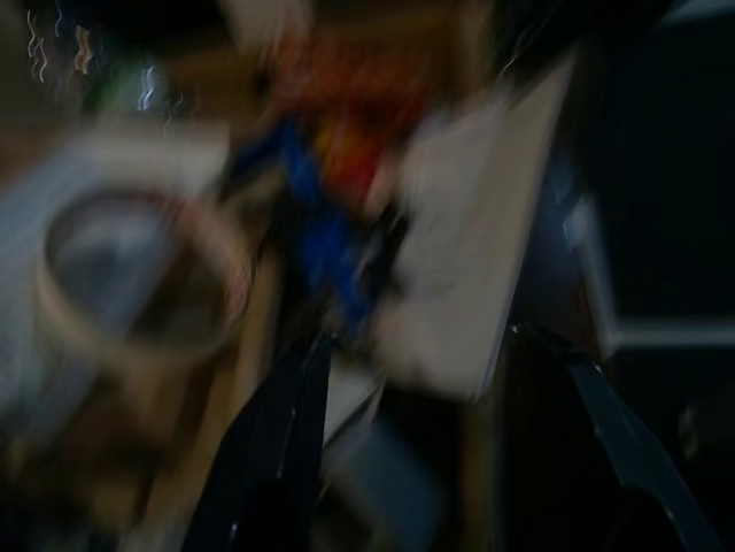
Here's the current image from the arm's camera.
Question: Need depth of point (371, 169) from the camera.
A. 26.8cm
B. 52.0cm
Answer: A.

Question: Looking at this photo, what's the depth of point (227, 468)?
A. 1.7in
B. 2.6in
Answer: B.

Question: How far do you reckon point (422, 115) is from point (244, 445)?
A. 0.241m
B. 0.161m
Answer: A.

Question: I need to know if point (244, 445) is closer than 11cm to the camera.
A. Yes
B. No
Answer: A.

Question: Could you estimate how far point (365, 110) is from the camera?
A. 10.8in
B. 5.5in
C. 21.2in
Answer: A.

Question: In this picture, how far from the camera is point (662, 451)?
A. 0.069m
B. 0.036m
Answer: A.

